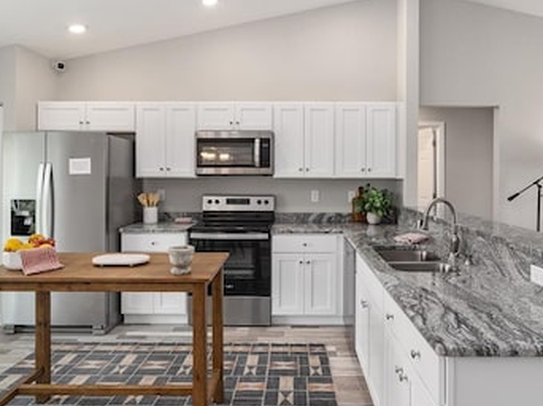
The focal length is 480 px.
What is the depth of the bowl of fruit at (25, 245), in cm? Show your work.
Edges: (2, 252), (54, 247)
Real span ≈ 27.1 cm
Apparent span = √((54 − 2)² + (252 − 247)²) = 52 px
Depth = focal length × real span / apparent span = 480 × 27.1 / 52 = 250.2 cm
